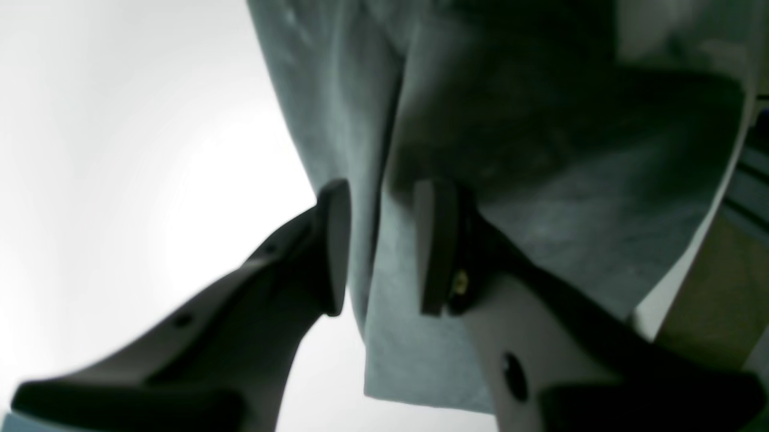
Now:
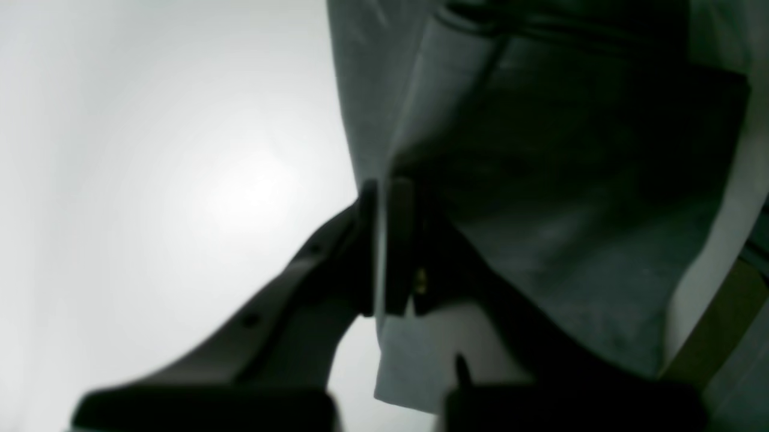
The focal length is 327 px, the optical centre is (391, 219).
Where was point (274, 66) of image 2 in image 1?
[220, 102]
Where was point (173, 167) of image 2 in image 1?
[153, 201]
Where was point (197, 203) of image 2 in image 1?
[179, 230]
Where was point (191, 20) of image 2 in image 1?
[143, 72]
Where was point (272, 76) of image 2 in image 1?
[220, 112]
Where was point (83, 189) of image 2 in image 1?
[84, 227]
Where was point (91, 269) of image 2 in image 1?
[103, 295]
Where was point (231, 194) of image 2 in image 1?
[206, 219]
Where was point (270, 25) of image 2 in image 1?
[210, 67]
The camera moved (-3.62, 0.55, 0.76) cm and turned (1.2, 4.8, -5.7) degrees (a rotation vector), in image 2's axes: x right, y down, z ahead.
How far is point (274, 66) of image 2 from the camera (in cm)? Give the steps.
Same point in image 1: (220, 102)
Lens distortion: small
With the camera's turn undone = (220, 102) rotated by (-1.2, -4.8, 5.7) degrees = (198, 86)
Parallax in x = 198 − 274 = -76 px
Pixels from centre = 198 − 391 = -193 px
Depth = (focal length × move right − pixels from centre × move ahead) / parallax = (327 × (-3.62) − (-193) × 0.76) / (-76) = (-1183.74 − (-146.68)) / (-76) = -1037.06 / (-76) = 13.6 cm
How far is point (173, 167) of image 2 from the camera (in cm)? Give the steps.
Same point in image 1: (153, 201)
Lens distortion: small
With the camera's turn undone = (153, 201) rotated by (-1.2, -4.8, 5.7) degrees = (112, 180)
Parallax in x = 112 − 173 = -61 px
Pixels from centre = 112 − 391 = -279 px
Depth = (focal length × move right − pixels from centre × move ahead) / parallax = (327 × (-3.62) − (-279) × 0.76) / (-61) = (-1183.74 − (-212.04)) / (-61) = -971.7 / (-61) = 15.9 cm
